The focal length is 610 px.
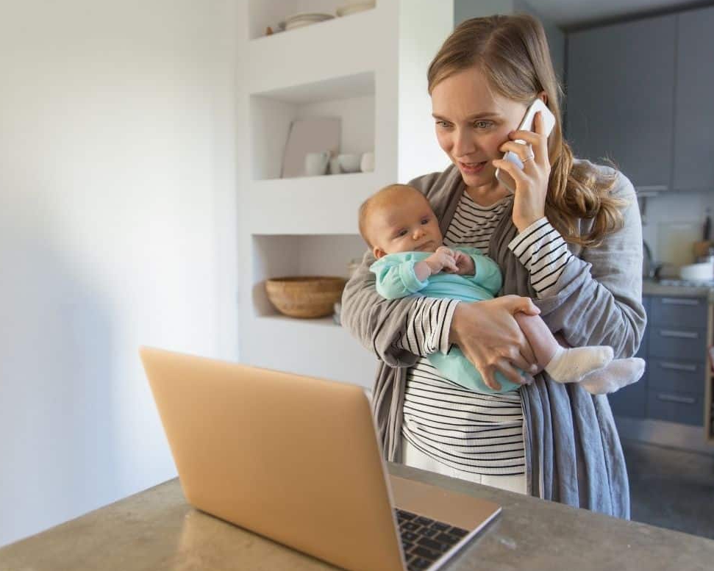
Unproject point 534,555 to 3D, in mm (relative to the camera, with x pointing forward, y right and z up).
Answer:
(679, 197, -299)

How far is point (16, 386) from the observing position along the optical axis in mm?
1914

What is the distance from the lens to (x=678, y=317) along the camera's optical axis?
3333mm

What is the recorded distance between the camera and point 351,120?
8.84ft

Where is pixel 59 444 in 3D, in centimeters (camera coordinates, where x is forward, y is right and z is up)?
(204, -99, -53)

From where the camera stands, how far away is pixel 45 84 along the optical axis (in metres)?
1.95

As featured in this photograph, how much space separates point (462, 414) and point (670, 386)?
2.81 metres

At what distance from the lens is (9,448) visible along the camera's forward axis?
6.23 ft

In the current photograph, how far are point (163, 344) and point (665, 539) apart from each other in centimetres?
201

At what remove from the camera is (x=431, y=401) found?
3.76ft

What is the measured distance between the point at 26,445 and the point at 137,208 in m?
0.88

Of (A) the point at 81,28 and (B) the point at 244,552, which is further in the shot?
(A) the point at 81,28

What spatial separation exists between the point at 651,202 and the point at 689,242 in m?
0.34

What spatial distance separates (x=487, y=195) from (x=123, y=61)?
156cm

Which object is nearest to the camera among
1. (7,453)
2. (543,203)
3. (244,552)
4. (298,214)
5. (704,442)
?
(244,552)

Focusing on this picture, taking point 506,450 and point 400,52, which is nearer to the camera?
point 506,450

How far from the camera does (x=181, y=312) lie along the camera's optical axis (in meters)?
2.45

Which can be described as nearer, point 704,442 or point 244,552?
point 244,552

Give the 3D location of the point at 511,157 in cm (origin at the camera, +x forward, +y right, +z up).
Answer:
(107, 27, 22)

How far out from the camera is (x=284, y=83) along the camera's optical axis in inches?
99.0

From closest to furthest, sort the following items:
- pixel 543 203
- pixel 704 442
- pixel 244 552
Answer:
pixel 244 552, pixel 543 203, pixel 704 442

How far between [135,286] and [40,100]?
0.69 meters

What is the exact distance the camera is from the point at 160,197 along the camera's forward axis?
2334 millimetres
